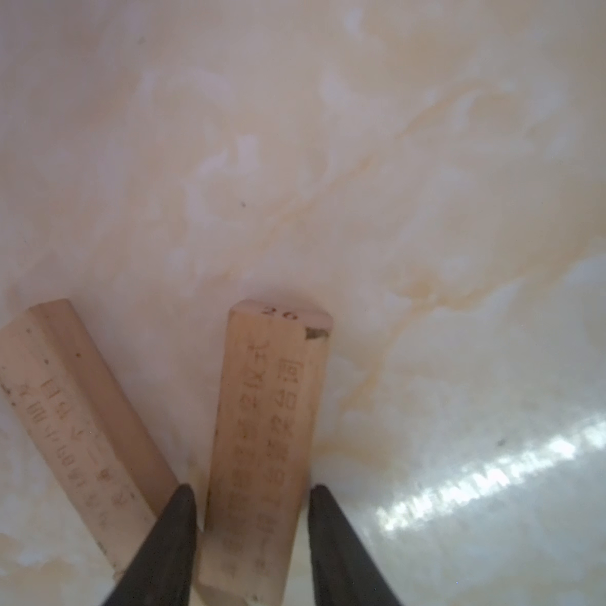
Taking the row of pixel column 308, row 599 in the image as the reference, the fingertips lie above it.
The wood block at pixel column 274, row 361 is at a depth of 8 cm.
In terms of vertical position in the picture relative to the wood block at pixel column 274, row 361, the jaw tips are further down.
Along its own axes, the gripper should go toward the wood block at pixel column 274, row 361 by 0 cm to the right and 4 cm up.
